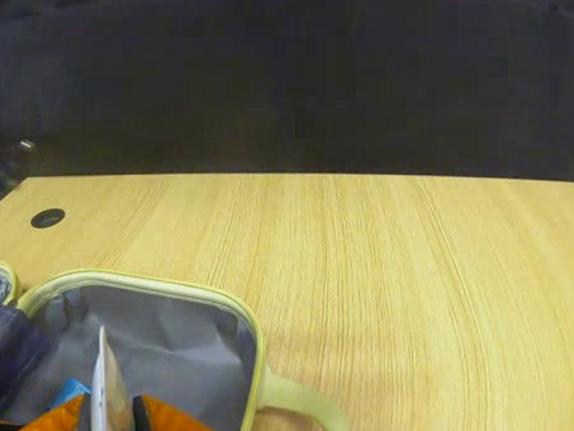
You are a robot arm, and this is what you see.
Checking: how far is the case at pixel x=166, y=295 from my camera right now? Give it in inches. 12.0 in
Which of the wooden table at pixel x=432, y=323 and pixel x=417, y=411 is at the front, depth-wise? pixel x=417, y=411
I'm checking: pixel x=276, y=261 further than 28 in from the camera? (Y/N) N
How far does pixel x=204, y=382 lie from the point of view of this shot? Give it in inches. 11.3 in
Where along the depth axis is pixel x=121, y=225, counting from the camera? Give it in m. 0.491 m
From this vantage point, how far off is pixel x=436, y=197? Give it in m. 0.539 m
